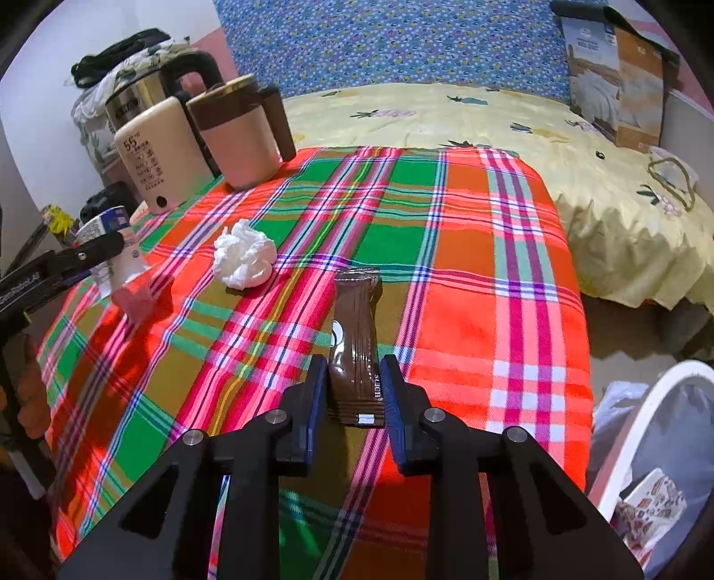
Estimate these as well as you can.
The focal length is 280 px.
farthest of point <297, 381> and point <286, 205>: Point <286, 205>.
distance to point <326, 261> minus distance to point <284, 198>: -7.4 cm.
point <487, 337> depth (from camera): 12.9 cm.
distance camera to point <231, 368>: 14.6 cm.
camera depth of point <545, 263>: 15.1 cm.
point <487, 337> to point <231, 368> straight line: 14.2 cm.
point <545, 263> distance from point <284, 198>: 23.8 cm.
